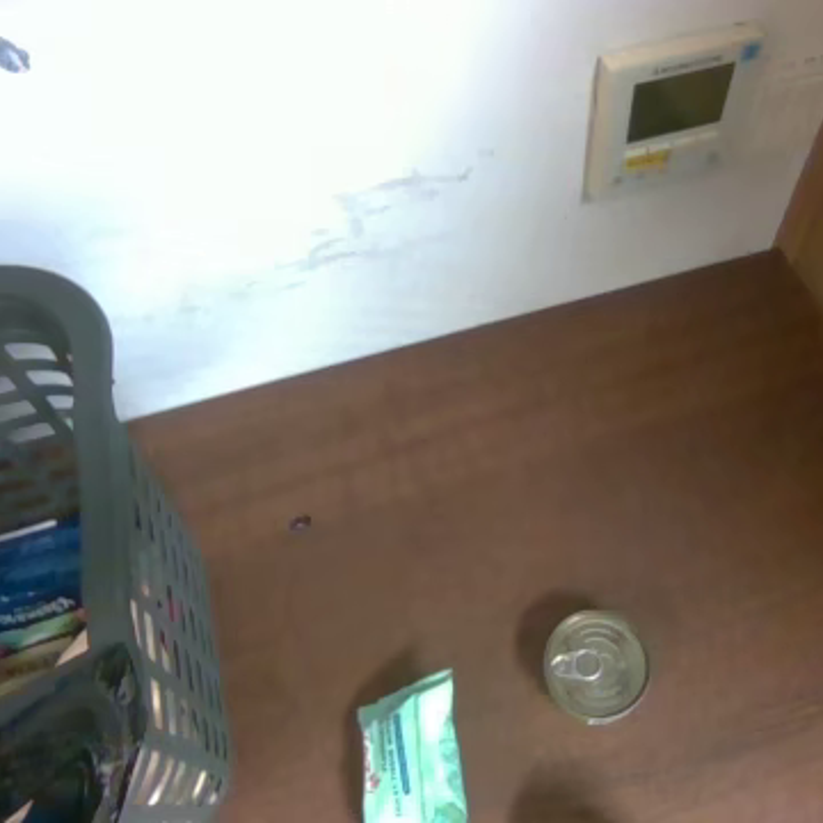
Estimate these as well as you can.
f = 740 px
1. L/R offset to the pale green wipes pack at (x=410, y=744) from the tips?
7.6 centimetres left
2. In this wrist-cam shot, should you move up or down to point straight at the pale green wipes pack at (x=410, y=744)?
down
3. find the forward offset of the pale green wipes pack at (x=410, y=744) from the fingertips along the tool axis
approximately 27.8 centimetres
